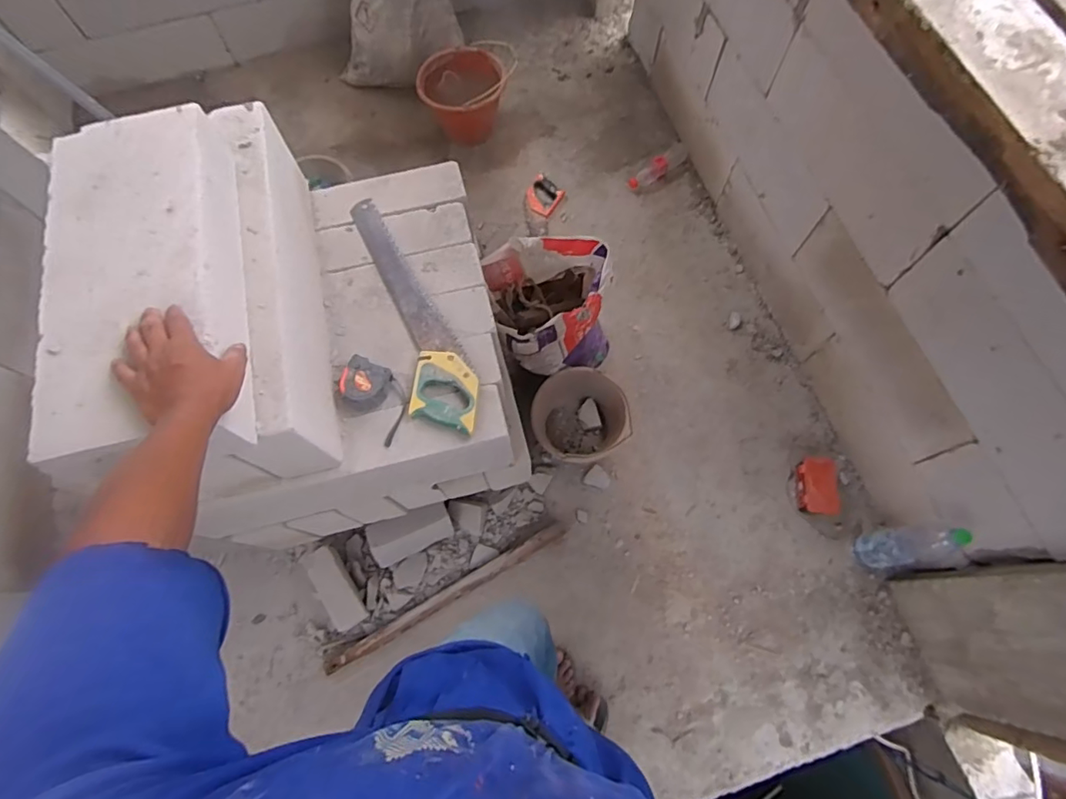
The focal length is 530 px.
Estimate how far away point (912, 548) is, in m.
1.17
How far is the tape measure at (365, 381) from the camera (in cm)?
89.6
